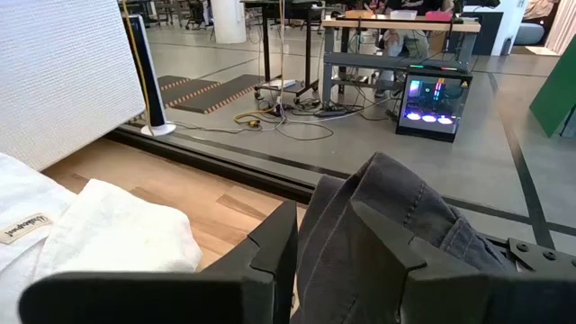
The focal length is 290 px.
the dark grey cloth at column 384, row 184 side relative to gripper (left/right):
right
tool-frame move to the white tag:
left 17.7 cm, down 4.5 cm and forward 6.6 cm
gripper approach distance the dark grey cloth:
3.4 cm
